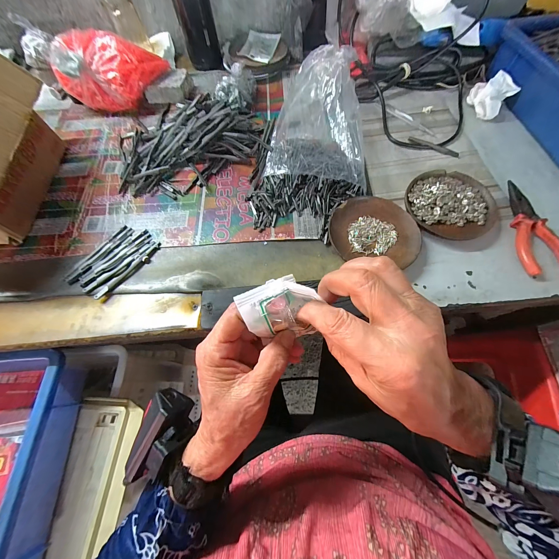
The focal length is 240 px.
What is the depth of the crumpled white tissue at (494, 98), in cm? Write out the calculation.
Edges: (510, 76), (474, 111)
Actual span ≈ 8.4 cm
Span in pixels = √((510 − 474)² + (111 − 76)²) = 50 px
Distance from the camera = focal length × actual span / span in pixels = 240 × 8.4 / 50 = 40.3 cm
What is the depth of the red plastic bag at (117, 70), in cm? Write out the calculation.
Edges: (53, 41), (145, 90)
Actual span ≈ 18.7 cm
Span in pixels = √((145 − 53)² + (90 − 41)²) = 104 px
Distance from the camera = focal length × actual span / span in pixels = 240 × 18.7 / 104 = 43.2 cm
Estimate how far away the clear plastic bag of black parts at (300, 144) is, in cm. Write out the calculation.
Edges: (331, 45), (272, 227)
Actual span ≈ 28.6 cm
Span in pixels = √((331 − 272)² + (227 − 45)²) = 191 px
Distance from the camera = focal length × actual span / span in pixels = 240 × 28.6 / 191 = 35.9 cm
